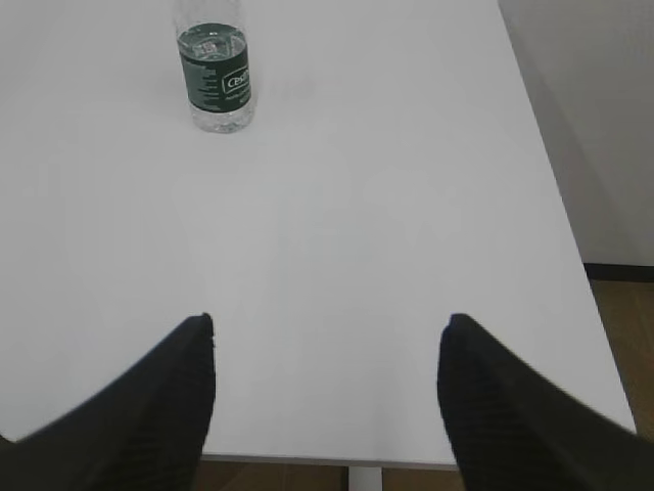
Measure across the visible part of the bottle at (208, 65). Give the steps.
Actual size ≈ 5.6 cm
Edge pixels: (183, 69), (249, 60)
Size in the image = √((249 - 183)² + (69 - 60)²) = 67 px
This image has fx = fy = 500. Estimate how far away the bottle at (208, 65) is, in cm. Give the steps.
Distance = focal length · actual size / size in the image = 500 · 5.6 / 67 = 41.8 cm
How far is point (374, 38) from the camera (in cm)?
59.5
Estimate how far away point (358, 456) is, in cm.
31.6
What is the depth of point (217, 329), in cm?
36.0
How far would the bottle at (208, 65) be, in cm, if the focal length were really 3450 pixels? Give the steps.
Distance = focal length · actual size / size in the image = 3450 · 5.6 / 67 = 288.4 cm
